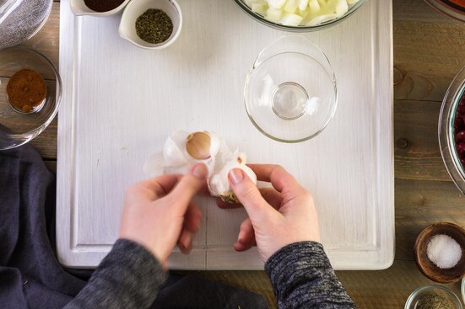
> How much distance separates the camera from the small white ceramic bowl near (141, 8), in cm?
90.0 centimeters
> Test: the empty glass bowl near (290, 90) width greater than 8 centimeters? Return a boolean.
true
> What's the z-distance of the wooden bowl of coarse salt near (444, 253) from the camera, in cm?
92.2 centimeters
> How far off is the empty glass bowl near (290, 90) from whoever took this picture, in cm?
91.2 centimeters
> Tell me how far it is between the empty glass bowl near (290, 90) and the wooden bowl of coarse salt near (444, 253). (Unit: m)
0.250 meters
